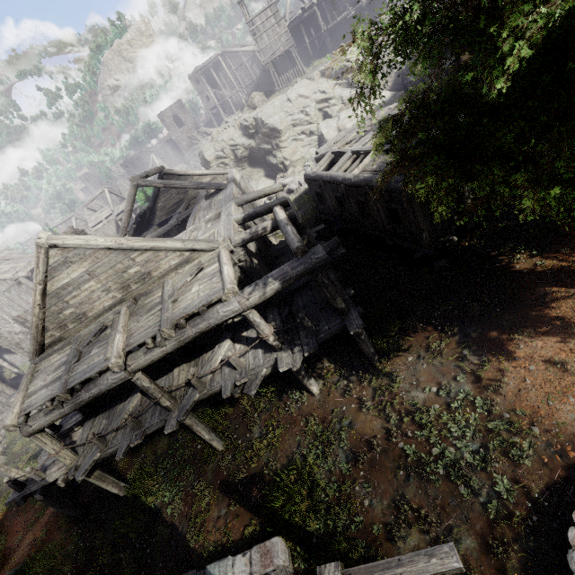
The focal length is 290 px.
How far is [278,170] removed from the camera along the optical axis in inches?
1100

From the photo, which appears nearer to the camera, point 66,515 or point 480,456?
point 480,456

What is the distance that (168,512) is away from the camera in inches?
411

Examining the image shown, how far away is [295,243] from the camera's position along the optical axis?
807cm

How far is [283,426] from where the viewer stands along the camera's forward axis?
1035 centimetres

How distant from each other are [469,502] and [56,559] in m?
15.4

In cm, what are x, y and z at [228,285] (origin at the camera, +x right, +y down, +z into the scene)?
(-171, -7, 838)

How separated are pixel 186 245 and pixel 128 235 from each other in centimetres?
1104

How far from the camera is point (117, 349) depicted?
8.81m

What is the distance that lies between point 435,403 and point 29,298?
37211mm

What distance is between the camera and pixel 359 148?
50.3 ft

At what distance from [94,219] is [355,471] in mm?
49686

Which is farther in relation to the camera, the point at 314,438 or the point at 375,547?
the point at 314,438

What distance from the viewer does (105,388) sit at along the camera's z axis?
898cm

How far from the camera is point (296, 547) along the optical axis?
748cm

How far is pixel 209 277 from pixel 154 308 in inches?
82.7

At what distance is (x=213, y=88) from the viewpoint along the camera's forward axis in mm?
50094

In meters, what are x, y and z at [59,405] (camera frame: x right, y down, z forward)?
(-7.23, 3.75, 9.13)

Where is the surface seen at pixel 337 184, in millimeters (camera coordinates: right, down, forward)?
(2599, -5362, 14984)

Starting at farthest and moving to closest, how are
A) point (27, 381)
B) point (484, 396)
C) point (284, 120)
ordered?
point (284, 120)
point (27, 381)
point (484, 396)

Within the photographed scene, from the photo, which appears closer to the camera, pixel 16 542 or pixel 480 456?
pixel 480 456

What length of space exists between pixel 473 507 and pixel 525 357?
13.4ft

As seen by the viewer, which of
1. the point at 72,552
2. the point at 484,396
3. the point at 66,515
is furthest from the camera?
the point at 66,515
